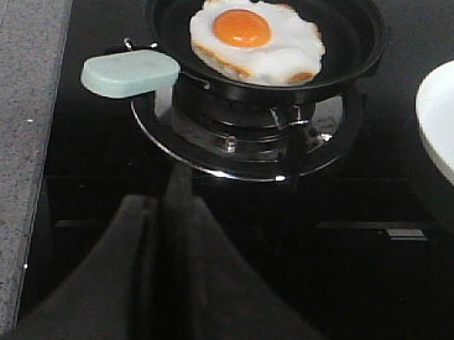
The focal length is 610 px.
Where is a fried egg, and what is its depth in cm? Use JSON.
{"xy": [255, 41], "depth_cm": 40.8}
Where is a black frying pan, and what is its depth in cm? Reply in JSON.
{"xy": [354, 17], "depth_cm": 43.1}
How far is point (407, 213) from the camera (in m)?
0.396
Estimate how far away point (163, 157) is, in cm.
42.3
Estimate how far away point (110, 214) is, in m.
0.385
